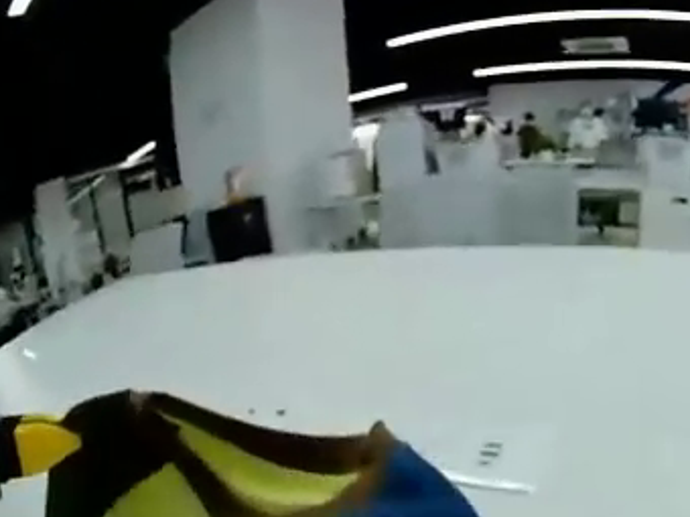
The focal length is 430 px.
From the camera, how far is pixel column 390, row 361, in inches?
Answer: Approx. 16.5 inches.
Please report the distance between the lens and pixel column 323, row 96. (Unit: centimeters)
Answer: Approx. 332.2 centimeters.
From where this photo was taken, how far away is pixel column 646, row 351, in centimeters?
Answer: Approx. 31.5 centimeters.
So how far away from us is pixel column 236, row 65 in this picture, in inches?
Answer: Approx. 114.2 inches.
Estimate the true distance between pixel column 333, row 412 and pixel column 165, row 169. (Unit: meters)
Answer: Approx. 3.631 meters.
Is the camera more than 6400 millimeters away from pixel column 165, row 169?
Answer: No.
